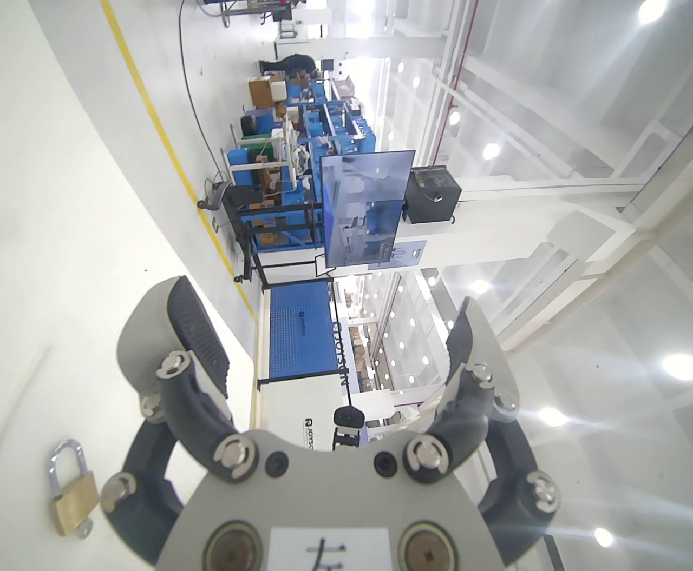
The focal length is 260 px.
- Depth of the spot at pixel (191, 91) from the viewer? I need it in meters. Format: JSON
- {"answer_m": 2.03}
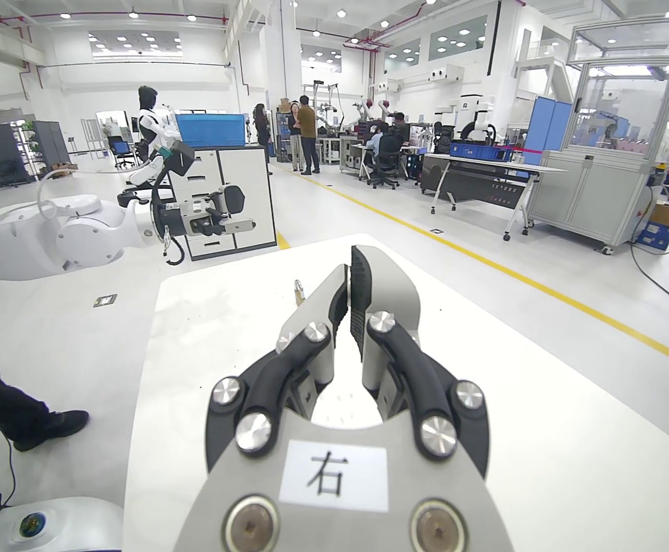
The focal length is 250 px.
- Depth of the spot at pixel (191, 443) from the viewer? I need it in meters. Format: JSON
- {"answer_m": 0.29}
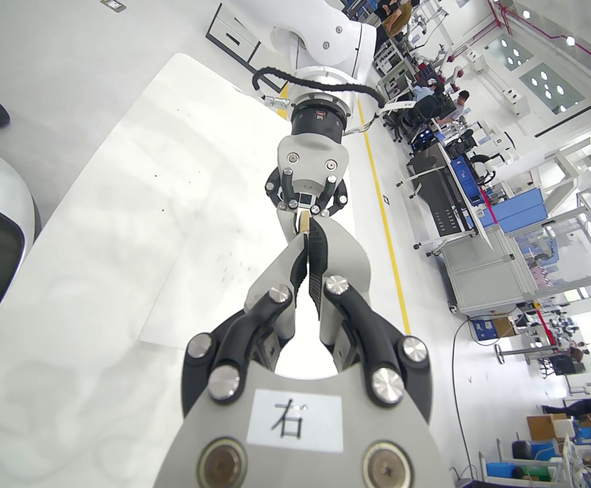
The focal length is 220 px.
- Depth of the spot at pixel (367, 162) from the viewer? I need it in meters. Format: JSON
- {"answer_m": 2.93}
